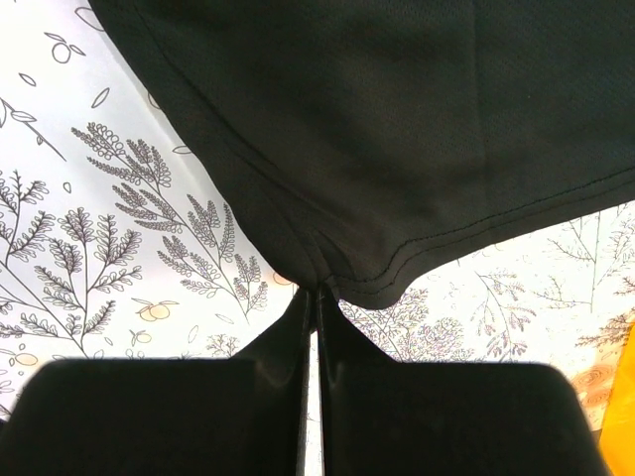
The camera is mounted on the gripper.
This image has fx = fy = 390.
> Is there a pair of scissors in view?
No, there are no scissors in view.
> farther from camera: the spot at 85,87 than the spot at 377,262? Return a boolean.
false
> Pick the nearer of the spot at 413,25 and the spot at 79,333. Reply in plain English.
The spot at 413,25, I think.
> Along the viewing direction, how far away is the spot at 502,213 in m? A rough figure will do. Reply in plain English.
0.17 m.
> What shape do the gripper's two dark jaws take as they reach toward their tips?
Tapered, narrowing to a point
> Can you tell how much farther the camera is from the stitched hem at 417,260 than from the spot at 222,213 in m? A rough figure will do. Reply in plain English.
Estimated 0.03 m.
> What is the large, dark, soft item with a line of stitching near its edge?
A piece of black fabric
